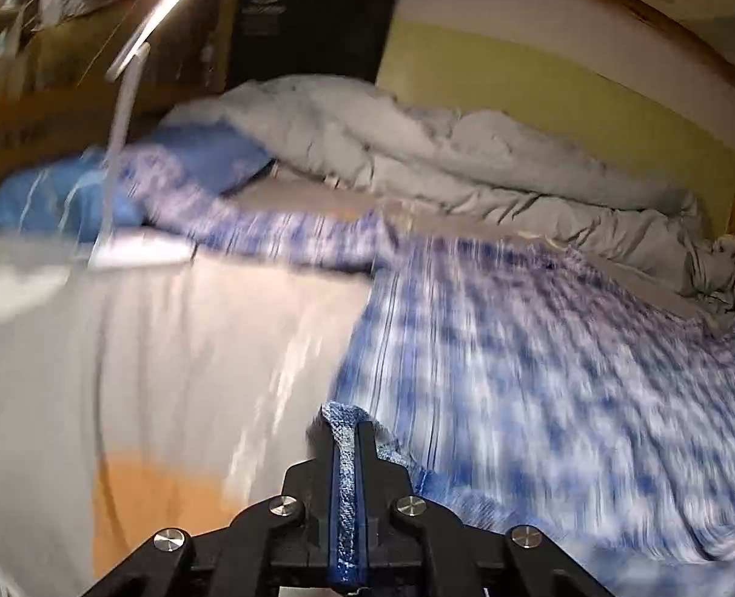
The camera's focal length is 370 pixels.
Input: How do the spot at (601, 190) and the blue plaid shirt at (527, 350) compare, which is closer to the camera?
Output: The blue plaid shirt at (527, 350).
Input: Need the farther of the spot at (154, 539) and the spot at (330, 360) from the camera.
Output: The spot at (330, 360).
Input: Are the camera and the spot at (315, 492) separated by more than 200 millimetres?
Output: No.
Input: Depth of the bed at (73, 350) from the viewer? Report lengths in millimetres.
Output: 228 millimetres.
